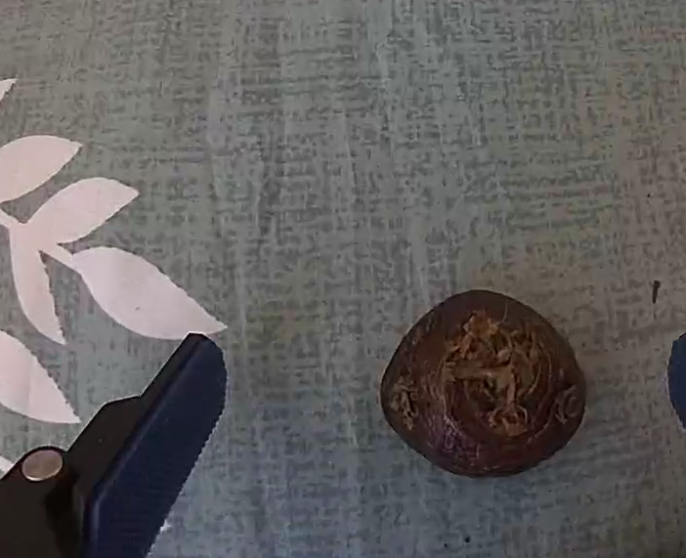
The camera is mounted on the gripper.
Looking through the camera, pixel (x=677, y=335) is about 0.13 meters away.
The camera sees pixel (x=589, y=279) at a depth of 0.13 meters.
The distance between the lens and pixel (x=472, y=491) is 0.12 meters.
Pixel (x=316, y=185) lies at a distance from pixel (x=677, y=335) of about 0.10 meters.
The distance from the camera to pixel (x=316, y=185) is 0.14 meters.
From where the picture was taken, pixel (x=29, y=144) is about 0.15 meters away.
